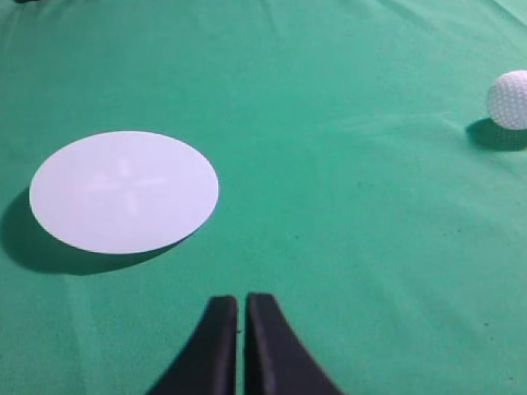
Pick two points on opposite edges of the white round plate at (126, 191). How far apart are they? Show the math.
Physical span: about 11.6 cm
Edges: (30, 192), (217, 192)
Span in the image = 217 - 30 = 187 px
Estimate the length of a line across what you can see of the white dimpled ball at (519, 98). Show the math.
Physical span: about 3.9 cm
Edges: (519, 70), (519, 129)
Span in the image = 129 - 70 = 59 px
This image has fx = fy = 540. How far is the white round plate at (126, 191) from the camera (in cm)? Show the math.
Depth = focal length * physical span / span in the image = 540 * 11.6 / 187 = 33.5 cm
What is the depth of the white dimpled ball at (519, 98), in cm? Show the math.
Depth = focal length * physical span / span in the image = 540 * 3.9 / 59 = 35.7 cm
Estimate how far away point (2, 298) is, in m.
0.29
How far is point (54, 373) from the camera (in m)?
0.25
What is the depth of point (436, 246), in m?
0.30
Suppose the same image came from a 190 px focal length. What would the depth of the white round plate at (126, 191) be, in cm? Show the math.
Depth = focal length * physical span / span in the image = 190 * 11.6 / 187 = 11.8 cm
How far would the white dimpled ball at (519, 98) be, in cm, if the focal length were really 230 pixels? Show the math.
Depth = focal length * physical span / span in the image = 230 * 3.9 / 59 = 15.2 cm
